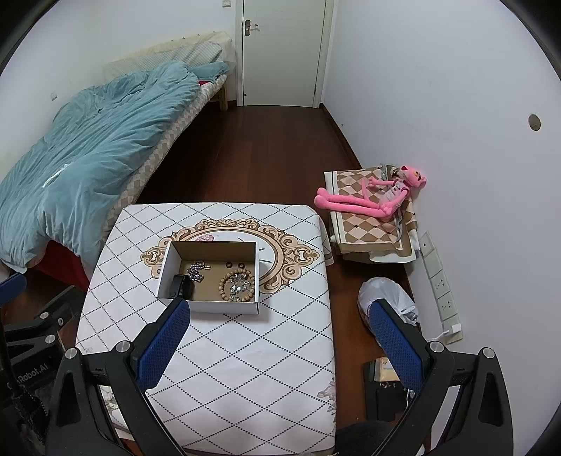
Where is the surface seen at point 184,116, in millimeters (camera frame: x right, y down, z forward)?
(-512, -658, 954)

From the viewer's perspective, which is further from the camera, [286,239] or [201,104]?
[201,104]

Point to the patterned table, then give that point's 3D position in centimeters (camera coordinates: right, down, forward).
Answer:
(245, 351), at (-5.9, 20.1, 34.5)

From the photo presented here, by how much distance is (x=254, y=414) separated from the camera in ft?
0.902

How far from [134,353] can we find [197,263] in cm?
39.4

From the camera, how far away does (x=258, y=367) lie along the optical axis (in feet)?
1.077

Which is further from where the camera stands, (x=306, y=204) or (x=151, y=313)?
(x=306, y=204)

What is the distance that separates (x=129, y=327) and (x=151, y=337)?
39.6 centimetres

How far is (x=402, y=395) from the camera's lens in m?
0.567

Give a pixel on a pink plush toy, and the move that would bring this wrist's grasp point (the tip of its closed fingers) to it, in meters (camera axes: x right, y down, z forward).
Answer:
(365,202), offset (0.375, -0.190, 0.748)

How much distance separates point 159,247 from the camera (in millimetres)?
462

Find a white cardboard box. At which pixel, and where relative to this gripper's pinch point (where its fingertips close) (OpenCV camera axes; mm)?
[165,267], offset (-212, 17, 231)

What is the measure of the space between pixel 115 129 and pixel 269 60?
1.812 metres

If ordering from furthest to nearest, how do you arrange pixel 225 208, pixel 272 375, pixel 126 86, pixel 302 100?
pixel 302 100, pixel 126 86, pixel 225 208, pixel 272 375

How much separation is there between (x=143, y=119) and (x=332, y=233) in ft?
3.020

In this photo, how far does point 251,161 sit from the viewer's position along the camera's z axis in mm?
1425

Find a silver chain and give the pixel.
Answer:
[196, 270]

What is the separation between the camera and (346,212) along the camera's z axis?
87.4 centimetres

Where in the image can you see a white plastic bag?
(387, 295)

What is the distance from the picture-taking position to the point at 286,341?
0.360 metres

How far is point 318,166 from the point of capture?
143.9 centimetres

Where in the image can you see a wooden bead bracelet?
[224,281]

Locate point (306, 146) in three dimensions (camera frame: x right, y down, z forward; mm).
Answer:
(218, -731, 1597)
